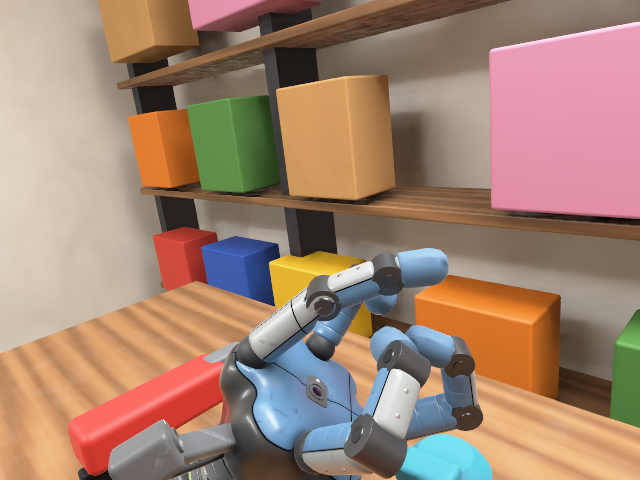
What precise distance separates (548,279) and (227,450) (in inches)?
51.53

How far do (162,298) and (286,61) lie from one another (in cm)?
82.6

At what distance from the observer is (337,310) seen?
0.743ft

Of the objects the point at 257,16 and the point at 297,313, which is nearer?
the point at 297,313

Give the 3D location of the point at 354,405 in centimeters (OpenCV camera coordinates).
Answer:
(2.0, 9.6, 26.7)

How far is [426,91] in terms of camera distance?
143.7 cm

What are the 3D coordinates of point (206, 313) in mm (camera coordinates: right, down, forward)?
(-277, 180, 1126)

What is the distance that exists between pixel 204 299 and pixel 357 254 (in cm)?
77.6

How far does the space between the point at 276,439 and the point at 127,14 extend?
2019 millimetres

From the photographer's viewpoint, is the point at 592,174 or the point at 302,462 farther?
the point at 592,174

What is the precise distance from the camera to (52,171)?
219.1 cm

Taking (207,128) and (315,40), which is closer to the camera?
(315,40)

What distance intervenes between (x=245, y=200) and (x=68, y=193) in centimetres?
112.1

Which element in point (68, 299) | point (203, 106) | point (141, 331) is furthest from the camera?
point (68, 299)

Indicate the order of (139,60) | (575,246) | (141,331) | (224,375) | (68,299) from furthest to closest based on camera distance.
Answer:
1. (68,299)
2. (139,60)
3. (575,246)
4. (141,331)
5. (224,375)

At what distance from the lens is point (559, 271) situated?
1.30 metres

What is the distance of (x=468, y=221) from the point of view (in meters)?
1.07

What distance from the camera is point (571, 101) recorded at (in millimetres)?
816

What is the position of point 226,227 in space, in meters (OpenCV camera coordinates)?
(-0.503, -0.067, 2.477)

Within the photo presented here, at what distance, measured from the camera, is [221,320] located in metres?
1.07

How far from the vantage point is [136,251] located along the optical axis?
8.274 ft

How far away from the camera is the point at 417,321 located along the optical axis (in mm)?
1202

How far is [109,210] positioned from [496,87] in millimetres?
2082
